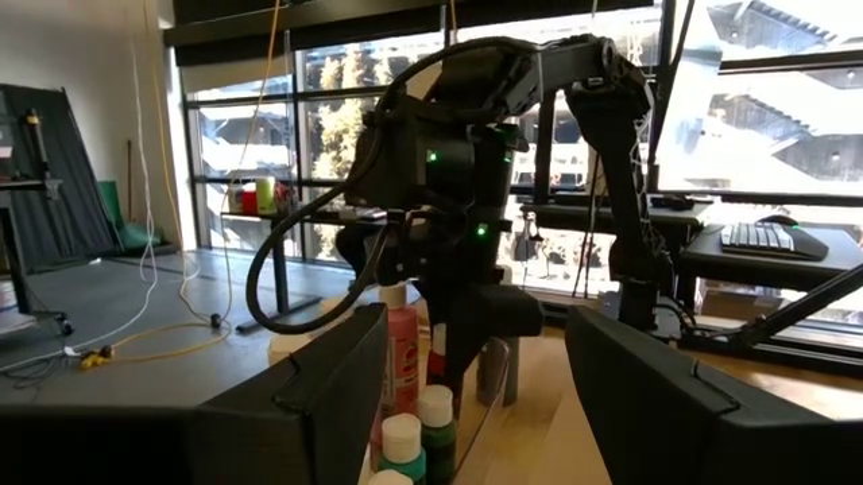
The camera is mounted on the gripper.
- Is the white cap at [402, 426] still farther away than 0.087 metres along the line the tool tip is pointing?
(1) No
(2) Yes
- (2)
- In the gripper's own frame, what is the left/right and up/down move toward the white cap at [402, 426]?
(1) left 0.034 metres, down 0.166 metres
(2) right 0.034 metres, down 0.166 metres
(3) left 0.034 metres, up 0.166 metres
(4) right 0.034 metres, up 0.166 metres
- (1)
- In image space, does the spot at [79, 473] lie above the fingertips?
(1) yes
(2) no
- (2)
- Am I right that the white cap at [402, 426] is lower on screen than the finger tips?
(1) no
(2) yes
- (2)
